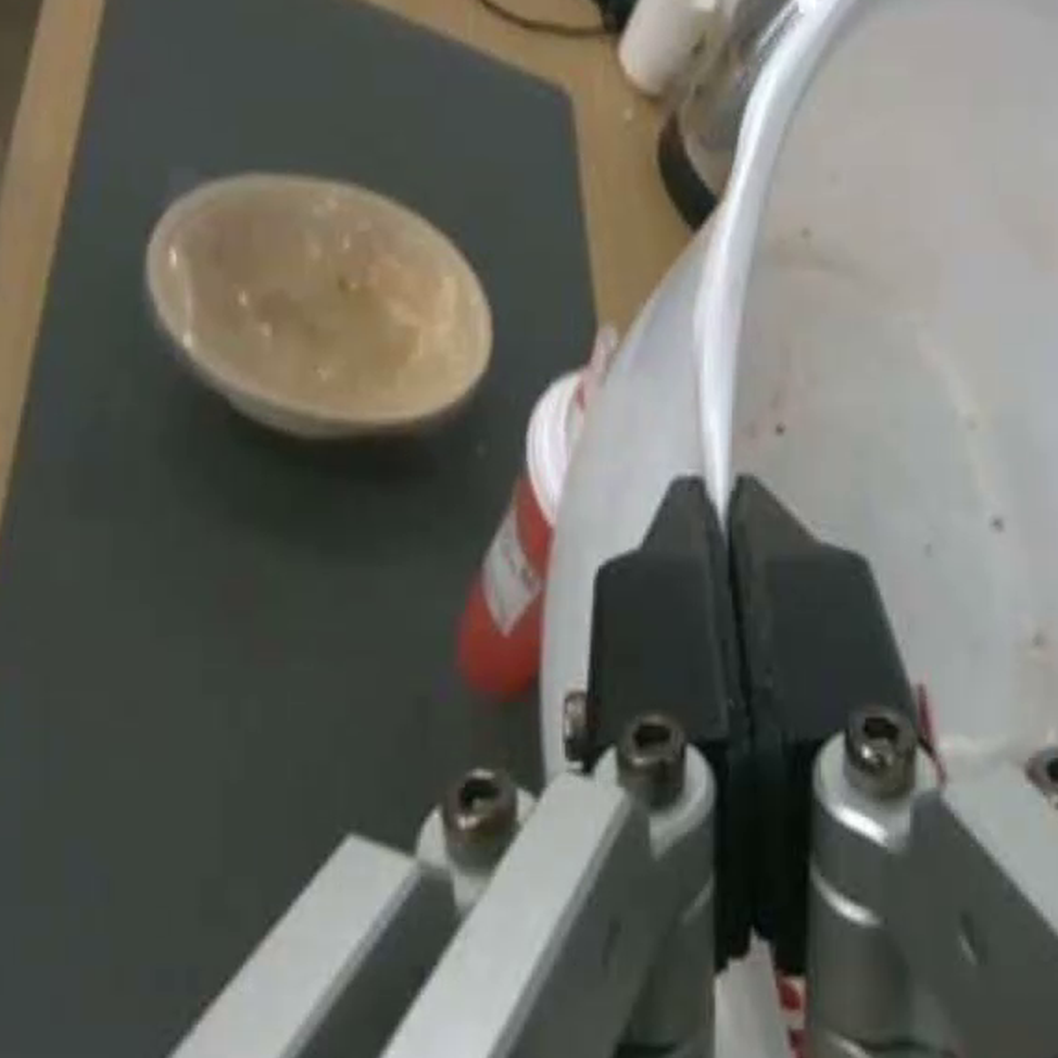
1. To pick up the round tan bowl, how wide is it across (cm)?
21
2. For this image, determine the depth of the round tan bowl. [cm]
62
